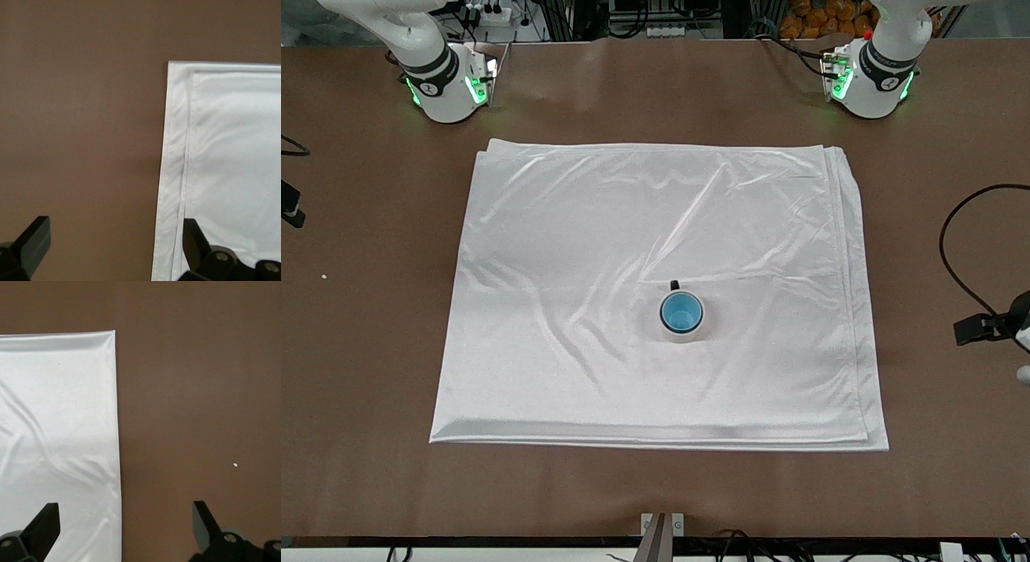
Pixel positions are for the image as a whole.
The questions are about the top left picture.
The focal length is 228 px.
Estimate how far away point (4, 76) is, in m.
0.421
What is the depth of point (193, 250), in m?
0.123
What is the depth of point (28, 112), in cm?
42.9
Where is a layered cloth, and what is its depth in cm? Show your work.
Location: (252, 164)
Edge pixels: (234, 63), (234, 251)
Size in pixels = 251 - 63 = 188 px
Actual size ≈ 36.5 cm
Distance from the camera = focal length * actual size / size in pixels = 228 * 36.5 / 188 = 44.3 cm
